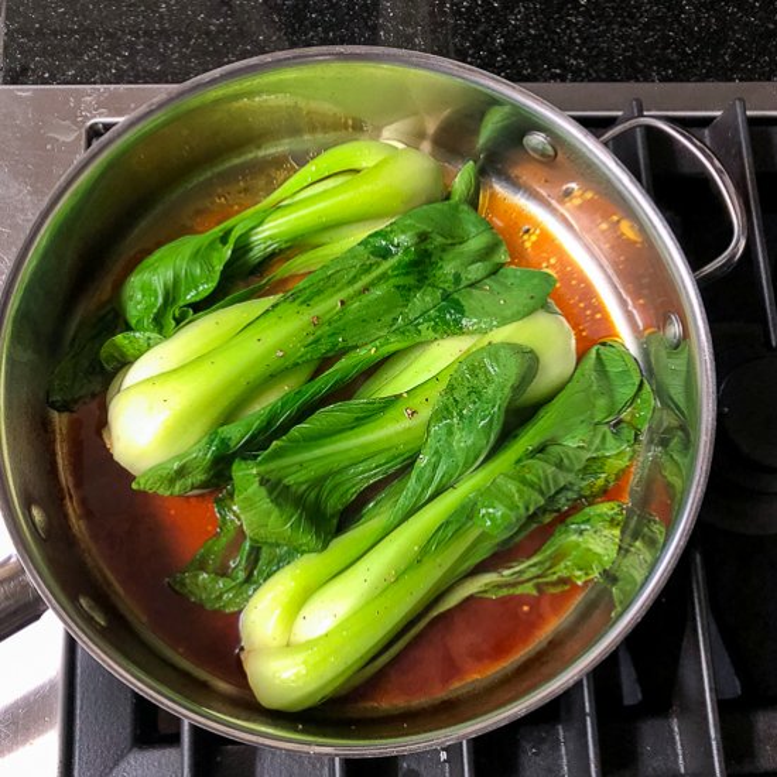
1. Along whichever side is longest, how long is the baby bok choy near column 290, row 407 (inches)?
Approximately 7.9 in.
